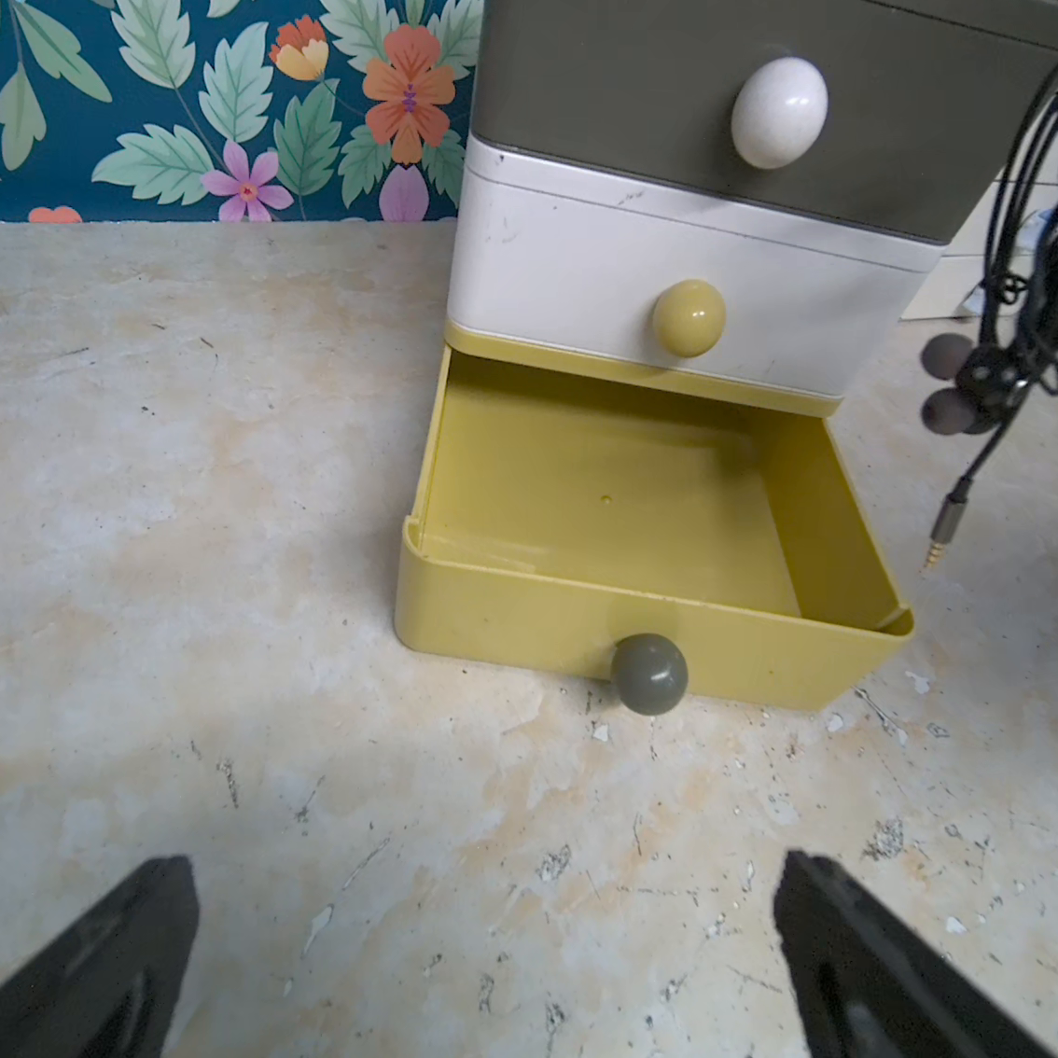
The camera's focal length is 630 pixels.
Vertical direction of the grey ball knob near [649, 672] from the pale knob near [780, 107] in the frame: down
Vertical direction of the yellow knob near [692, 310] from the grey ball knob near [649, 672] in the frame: up
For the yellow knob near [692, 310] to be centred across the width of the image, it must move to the left.
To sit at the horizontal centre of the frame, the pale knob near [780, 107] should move left.
